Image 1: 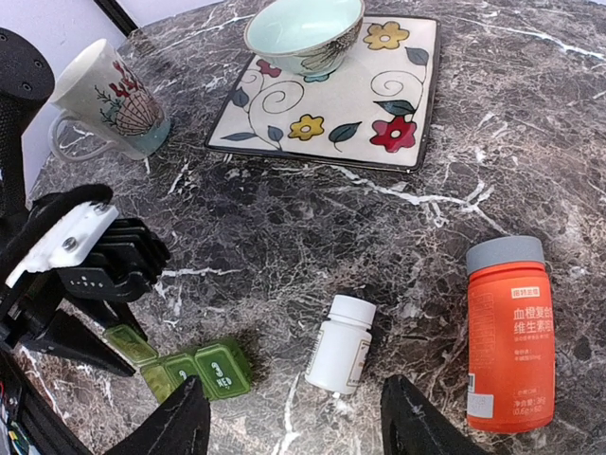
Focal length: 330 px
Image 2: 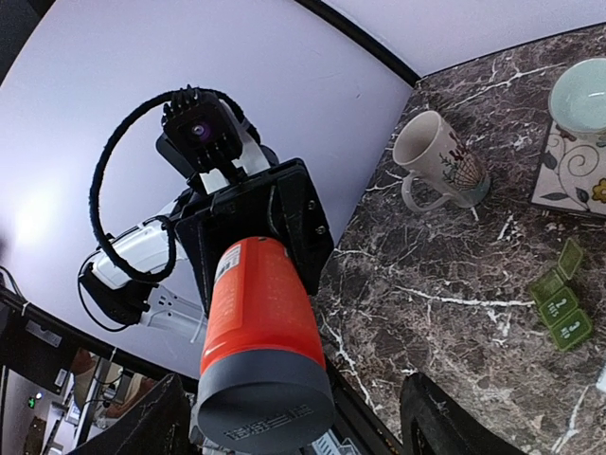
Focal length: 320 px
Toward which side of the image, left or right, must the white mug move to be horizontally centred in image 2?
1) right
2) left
2) left
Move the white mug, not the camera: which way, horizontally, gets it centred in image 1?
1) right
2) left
1) right
